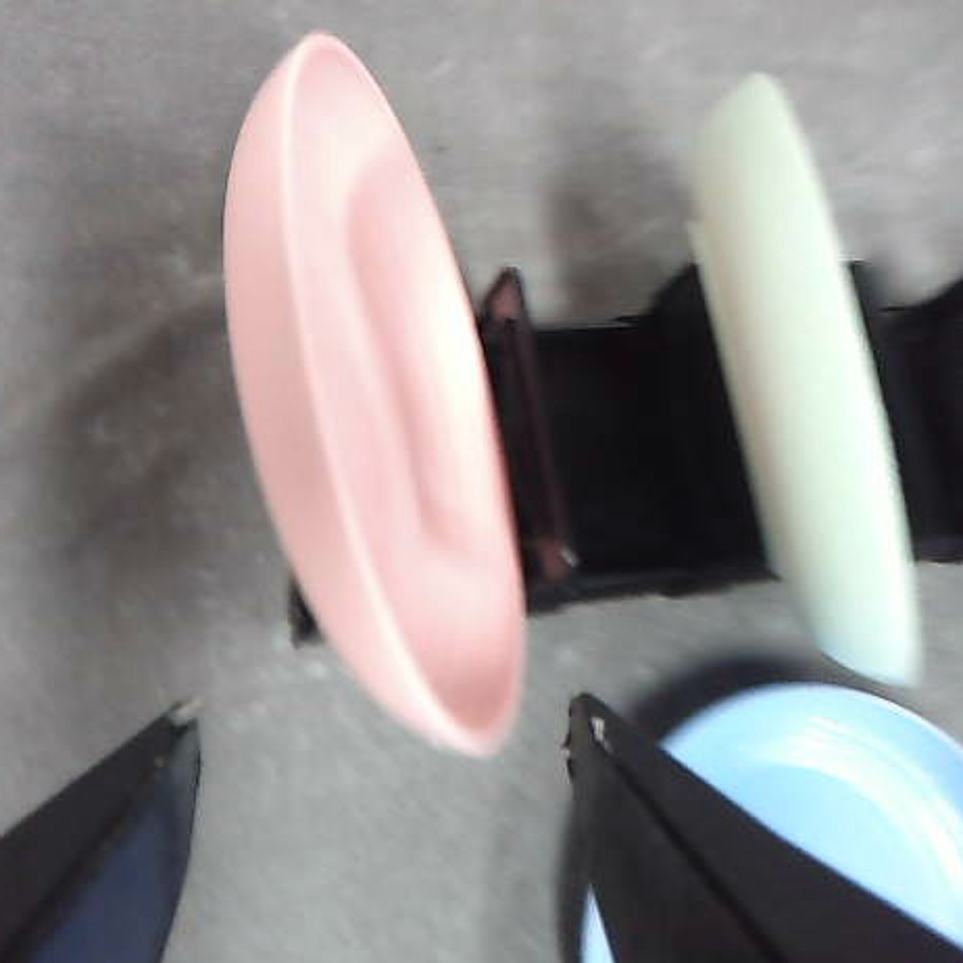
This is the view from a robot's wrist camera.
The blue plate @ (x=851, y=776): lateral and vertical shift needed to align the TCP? 18.6 cm to the right, 16.6 cm down
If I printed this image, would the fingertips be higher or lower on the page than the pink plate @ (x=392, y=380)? lower
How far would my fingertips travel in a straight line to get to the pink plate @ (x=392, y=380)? ~19.5 cm
